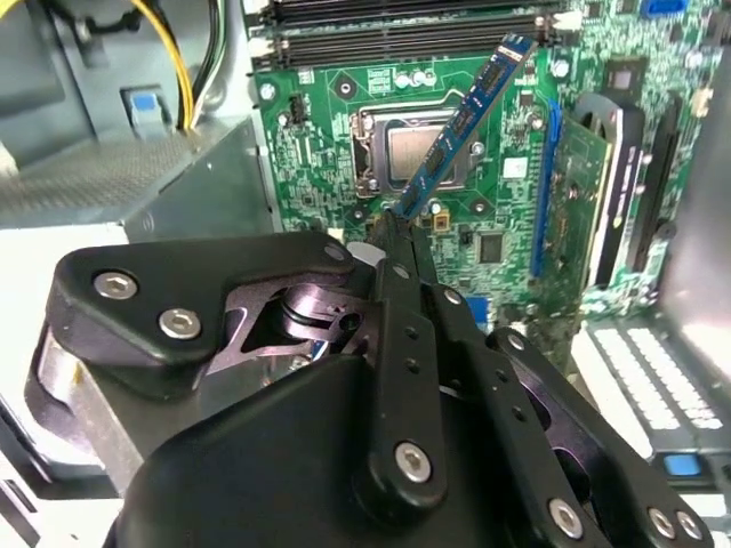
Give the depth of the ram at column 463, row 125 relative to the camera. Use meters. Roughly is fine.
0.18 meters
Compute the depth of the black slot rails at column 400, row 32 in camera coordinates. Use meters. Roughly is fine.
0.23 meters
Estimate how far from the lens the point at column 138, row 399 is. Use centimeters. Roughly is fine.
7 centimeters
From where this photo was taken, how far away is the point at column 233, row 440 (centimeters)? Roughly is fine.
6 centimeters
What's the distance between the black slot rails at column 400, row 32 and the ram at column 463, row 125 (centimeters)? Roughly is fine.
8 centimeters
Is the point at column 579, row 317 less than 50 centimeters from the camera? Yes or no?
yes
